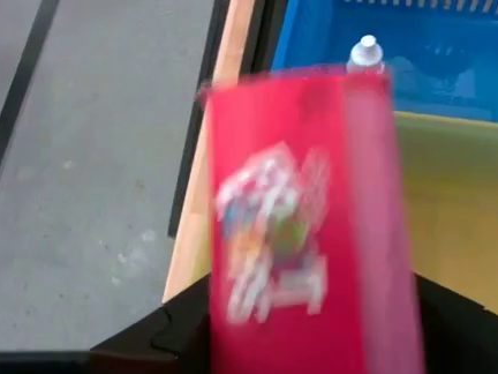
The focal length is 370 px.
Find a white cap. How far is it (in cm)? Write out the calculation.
Pixel: (364, 58)
Edge pixels: (351, 51), (382, 51)
Apparent size = 382 - 351 = 31 px
True size ~ 1.4 cm
Distance = focal length * true size / apparent size = 370 * 1.4 / 31 = 16.7 cm
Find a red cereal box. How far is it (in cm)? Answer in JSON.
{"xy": [316, 352], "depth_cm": 6.4}
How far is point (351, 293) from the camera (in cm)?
6.5
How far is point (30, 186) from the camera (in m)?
1.20
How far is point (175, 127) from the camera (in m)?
1.18
